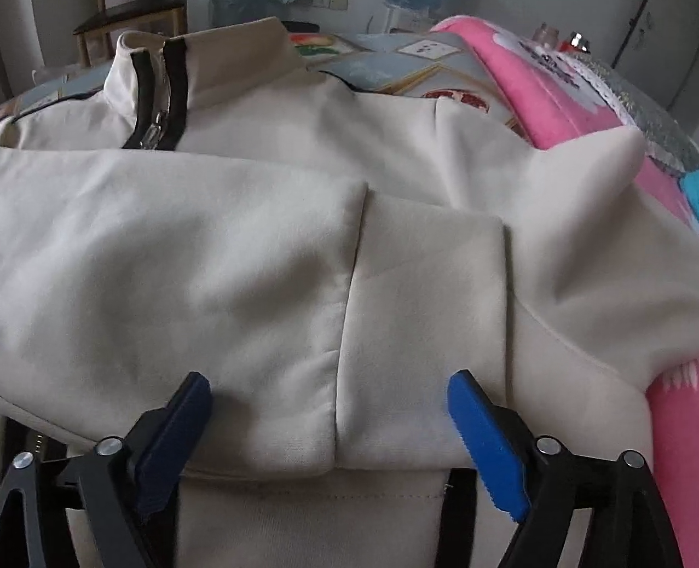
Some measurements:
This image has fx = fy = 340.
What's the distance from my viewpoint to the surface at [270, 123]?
0.177 m
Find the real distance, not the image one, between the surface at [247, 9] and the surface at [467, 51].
1.364 m
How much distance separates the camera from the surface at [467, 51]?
0.308 m
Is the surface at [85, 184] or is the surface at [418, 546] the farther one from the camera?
the surface at [85, 184]
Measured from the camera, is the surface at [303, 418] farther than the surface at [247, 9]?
no
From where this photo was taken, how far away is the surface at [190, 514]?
0.083 m
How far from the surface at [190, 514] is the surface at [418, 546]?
0.078 m
